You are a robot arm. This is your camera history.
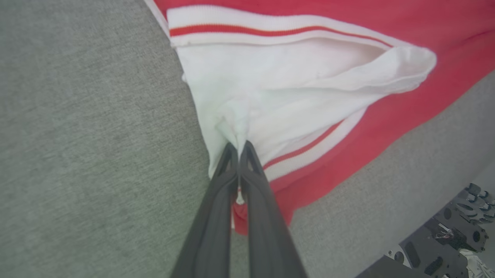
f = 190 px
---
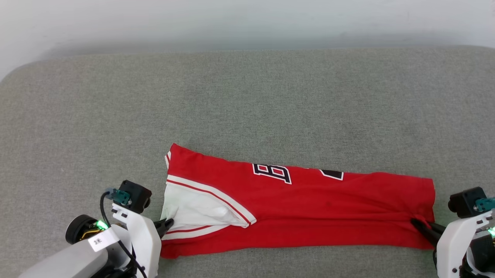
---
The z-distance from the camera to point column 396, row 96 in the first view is 0.137m.
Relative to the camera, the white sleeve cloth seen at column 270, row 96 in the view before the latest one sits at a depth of 0.117m.
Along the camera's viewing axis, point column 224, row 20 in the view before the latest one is 0.116m out.
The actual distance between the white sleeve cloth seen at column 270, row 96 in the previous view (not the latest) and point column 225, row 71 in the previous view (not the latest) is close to 0.032m.
